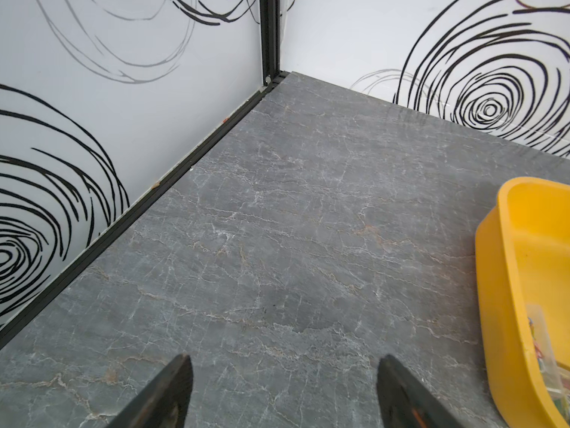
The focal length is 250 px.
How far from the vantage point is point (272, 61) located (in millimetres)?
561

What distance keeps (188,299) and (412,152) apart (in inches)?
14.99

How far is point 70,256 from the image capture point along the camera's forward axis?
33.0 centimetres

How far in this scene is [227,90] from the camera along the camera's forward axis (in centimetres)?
49.0

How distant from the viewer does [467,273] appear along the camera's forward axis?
0.941ft

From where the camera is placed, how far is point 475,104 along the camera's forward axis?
18.06 inches

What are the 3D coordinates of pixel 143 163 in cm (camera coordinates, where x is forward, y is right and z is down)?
(38.2, -21.4, -7.1)

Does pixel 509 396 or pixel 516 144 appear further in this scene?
pixel 516 144

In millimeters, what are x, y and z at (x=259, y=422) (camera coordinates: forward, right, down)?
(205, -22, 163)

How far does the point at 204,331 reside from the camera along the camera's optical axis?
244mm

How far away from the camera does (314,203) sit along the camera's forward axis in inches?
13.37

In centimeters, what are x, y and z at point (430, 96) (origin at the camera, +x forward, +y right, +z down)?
(48.3, 27.7, -21.0)

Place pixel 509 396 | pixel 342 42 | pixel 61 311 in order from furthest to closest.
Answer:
pixel 342 42 > pixel 61 311 > pixel 509 396

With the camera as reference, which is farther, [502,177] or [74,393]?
[502,177]

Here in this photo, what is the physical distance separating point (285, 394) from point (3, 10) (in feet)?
1.270

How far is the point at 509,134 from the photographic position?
45.9 cm

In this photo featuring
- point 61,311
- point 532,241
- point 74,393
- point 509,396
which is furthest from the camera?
point 532,241

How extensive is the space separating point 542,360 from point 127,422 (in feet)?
0.912

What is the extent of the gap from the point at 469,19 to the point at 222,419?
593mm

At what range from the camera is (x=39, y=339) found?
23.6 cm

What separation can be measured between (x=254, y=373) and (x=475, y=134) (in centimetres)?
49.2

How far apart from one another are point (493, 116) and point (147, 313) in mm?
612

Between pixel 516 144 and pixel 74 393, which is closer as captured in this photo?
pixel 74 393
